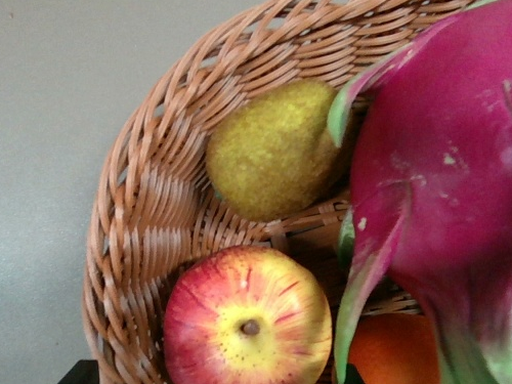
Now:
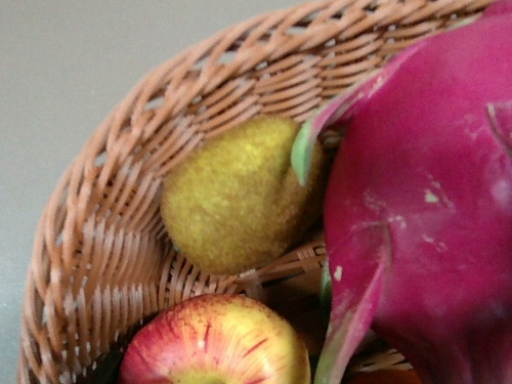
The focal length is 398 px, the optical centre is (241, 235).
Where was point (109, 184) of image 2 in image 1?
[165, 135]
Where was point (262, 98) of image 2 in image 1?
[301, 63]
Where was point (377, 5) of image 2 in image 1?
out of view
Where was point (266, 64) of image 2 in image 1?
[309, 31]
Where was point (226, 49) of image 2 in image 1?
[276, 15]
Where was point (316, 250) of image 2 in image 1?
[336, 206]
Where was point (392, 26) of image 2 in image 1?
[426, 1]
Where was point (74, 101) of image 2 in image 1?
[117, 55]
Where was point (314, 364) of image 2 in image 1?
[338, 299]
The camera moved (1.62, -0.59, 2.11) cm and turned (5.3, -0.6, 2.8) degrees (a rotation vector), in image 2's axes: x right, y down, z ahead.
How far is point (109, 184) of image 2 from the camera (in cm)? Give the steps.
Match in image 1: (165, 135)
Lens distortion: small
Corrected for the turn = (165, 135) rotated by (-5.3, 0.6, -2.8) degrees = (167, 177)
Parallax in x = 167 - 109 = 58 px
Pixels from centre = 167 - 241 = -74 px
Depth = (focal length · move right - pixels from centre · move ahead) / parallax = (398 · 1.62 - (-74) · 2.11) / 58 = (644.76 - (-156.14)) / 58 = 800.9 / 58 = 13.8 cm
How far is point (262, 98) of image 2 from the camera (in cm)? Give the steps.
Match in image 1: (301, 63)
Lens distortion: small
Corrected for the turn = (301, 63) rotated by (-5.3, 0.6, -2.8) degrees = (296, 102)
Parallax in x = 296 - 262 = 34 px
Pixels from centre = 296 - 241 = 55 px
Depth = (focal length · move right - pixels from centre · move ahead) / parallax = (398 · 1.62 - 55 · 2.11) / 34 = (644.76 - 116.05) / 34 = 528.71 / 34 = 15.6 cm
